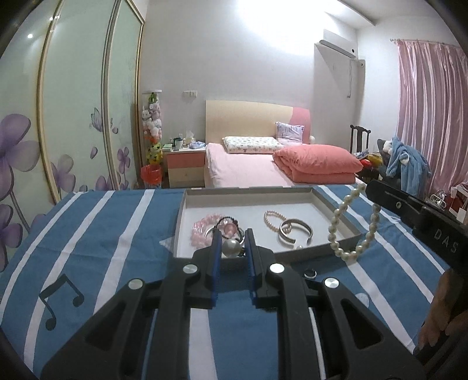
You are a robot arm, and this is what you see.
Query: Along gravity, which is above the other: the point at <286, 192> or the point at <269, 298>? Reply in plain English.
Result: It's the point at <269, 298>.
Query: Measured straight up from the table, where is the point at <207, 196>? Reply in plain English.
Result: Its height is 2.0 cm.
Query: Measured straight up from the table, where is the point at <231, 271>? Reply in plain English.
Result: It's 0.0 cm up.
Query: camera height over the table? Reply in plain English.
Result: It's 21.2 cm up.
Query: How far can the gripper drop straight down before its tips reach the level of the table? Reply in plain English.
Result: The drop is 12.4 cm.
